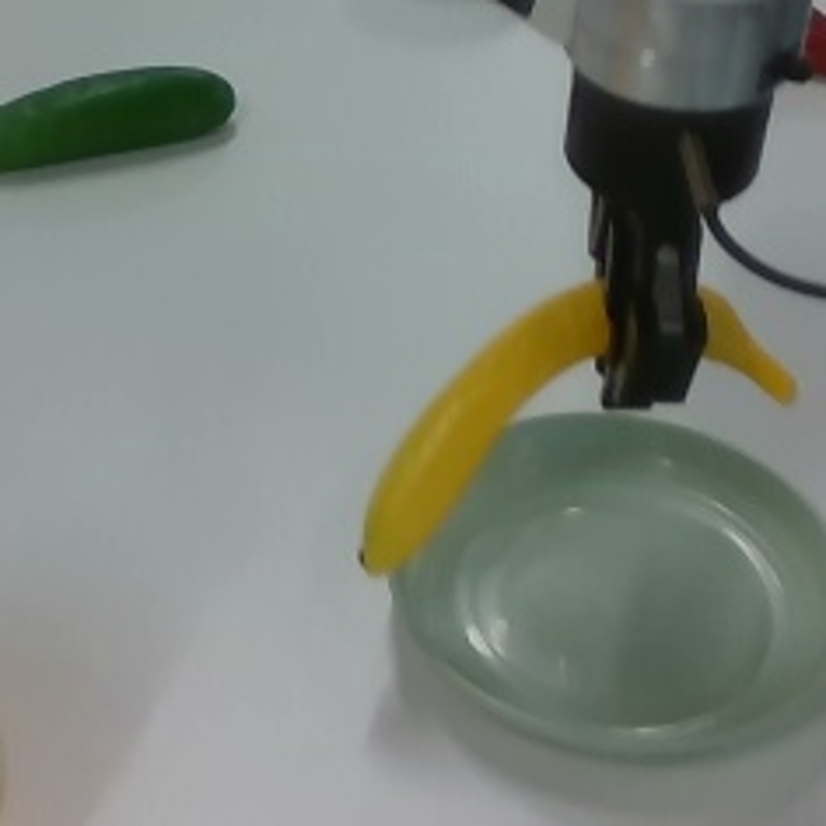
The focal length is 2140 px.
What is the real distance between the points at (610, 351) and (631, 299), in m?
0.026
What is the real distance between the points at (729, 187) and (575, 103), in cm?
6.5
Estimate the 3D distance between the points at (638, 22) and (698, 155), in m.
0.067
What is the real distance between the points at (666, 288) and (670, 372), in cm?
4.8
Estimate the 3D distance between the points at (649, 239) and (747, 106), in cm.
6.4
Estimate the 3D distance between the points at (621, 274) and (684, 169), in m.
0.071
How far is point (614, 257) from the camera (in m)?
0.843
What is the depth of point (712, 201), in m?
0.803
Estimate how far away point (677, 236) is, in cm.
81.1
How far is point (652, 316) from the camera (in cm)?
81.2
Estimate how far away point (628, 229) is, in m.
0.839
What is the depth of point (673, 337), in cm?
80.9
